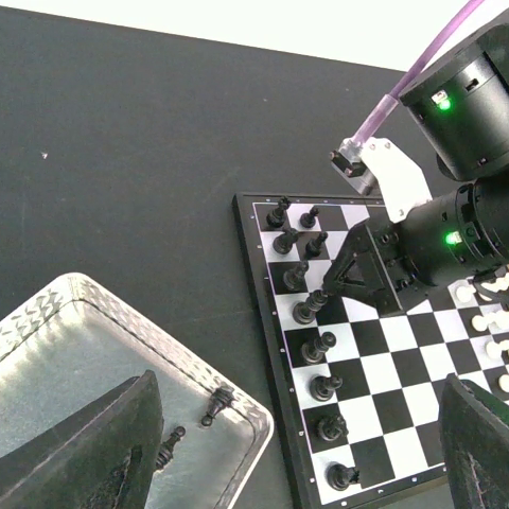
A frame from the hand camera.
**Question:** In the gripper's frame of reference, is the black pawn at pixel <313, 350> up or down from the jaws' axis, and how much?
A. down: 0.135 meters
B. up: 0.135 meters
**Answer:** A

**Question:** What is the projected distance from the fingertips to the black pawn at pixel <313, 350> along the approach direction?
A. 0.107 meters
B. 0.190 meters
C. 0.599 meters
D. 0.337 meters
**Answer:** B

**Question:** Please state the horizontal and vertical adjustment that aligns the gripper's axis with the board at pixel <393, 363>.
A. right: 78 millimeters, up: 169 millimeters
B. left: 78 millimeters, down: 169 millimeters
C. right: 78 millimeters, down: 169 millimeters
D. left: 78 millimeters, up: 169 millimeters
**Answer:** C

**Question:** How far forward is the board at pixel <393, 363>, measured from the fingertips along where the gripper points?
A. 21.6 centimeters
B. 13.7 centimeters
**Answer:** A

